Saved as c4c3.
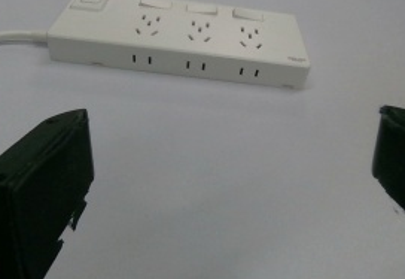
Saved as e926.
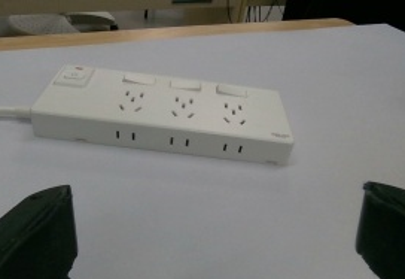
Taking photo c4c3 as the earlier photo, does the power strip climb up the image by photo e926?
No
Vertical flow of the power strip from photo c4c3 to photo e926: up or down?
Down
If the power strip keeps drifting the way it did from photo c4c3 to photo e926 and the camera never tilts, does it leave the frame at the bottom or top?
Bottom
